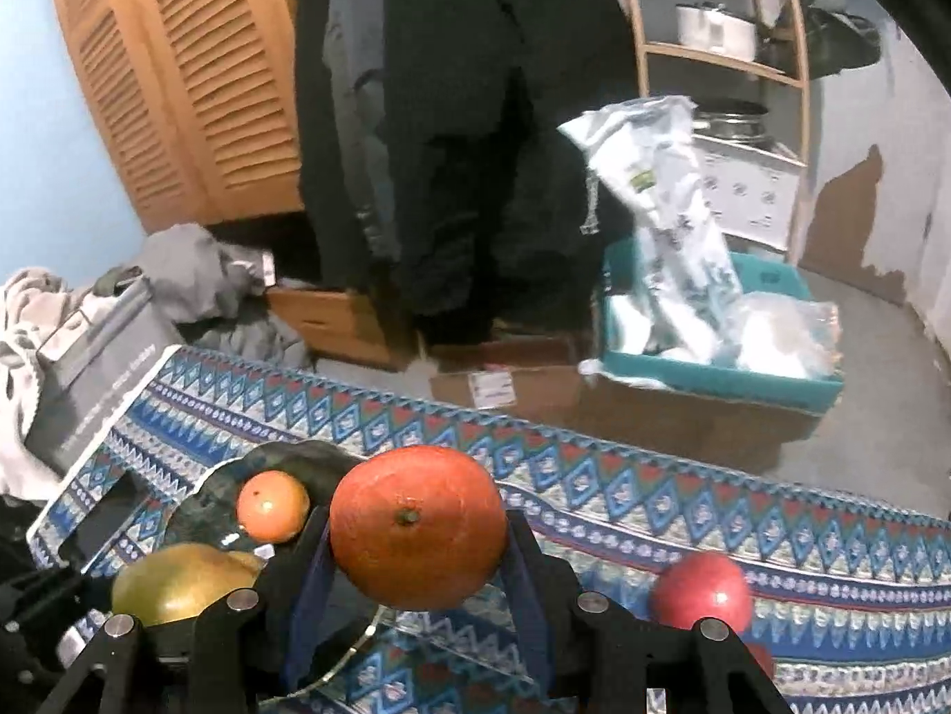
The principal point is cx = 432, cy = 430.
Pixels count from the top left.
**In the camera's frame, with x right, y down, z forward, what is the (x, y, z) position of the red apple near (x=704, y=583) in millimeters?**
[181, 106, 207]

